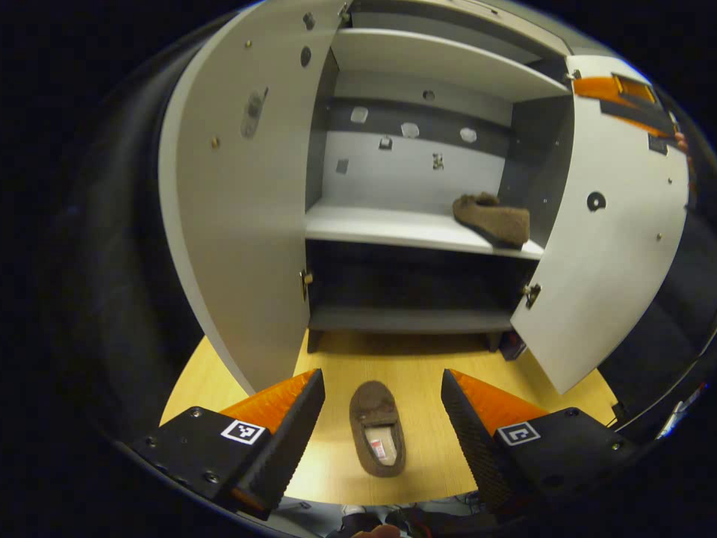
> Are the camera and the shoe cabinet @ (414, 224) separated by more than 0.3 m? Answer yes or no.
Yes
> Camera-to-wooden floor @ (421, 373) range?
0.486 m
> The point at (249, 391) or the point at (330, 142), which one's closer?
The point at (249, 391)
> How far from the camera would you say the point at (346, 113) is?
0.441 m
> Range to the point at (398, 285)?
0.581 m
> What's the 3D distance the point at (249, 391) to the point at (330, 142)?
0.556 m
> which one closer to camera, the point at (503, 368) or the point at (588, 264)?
The point at (588, 264)
